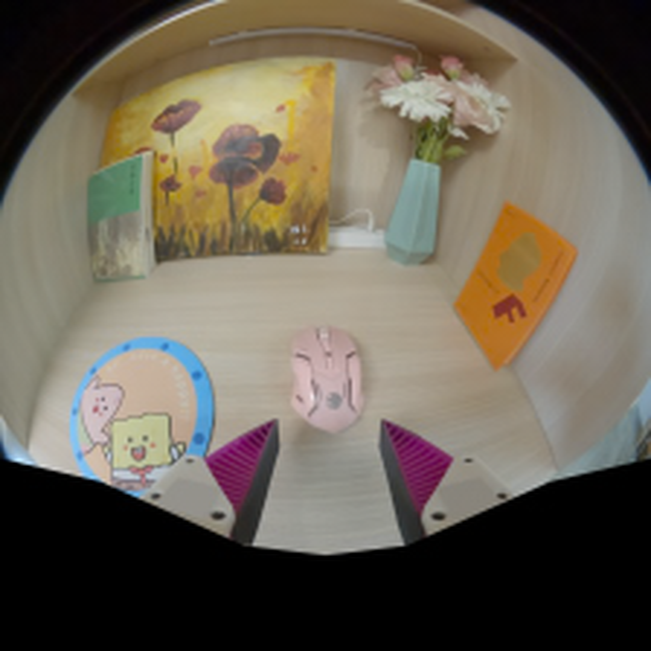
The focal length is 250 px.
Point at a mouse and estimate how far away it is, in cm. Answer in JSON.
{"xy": [326, 364], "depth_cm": 22.3}
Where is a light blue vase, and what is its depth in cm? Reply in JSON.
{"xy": [411, 239], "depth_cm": 40.3}
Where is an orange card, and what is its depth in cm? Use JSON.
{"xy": [524, 263], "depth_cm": 22.6}
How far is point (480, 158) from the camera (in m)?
0.291
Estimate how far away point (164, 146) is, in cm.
29.6
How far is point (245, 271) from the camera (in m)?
0.400
